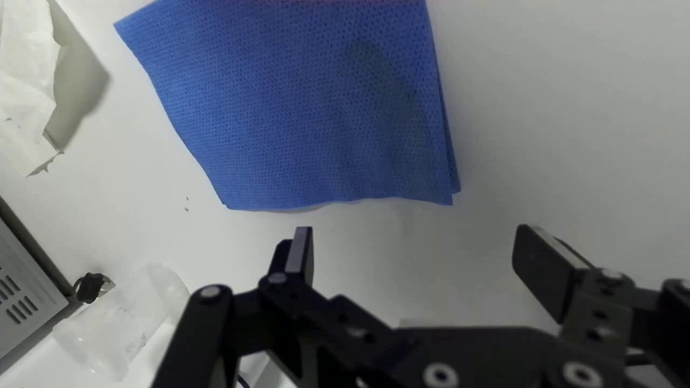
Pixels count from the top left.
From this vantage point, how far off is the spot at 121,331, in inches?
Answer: ~17.7 in
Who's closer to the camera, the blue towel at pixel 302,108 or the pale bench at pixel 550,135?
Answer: The pale bench
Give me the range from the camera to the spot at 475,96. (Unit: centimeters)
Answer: ~23.4 cm
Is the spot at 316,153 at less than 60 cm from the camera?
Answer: Yep
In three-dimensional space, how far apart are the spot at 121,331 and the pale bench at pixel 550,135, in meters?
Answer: ~0.497 m
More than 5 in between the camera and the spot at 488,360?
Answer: Nope
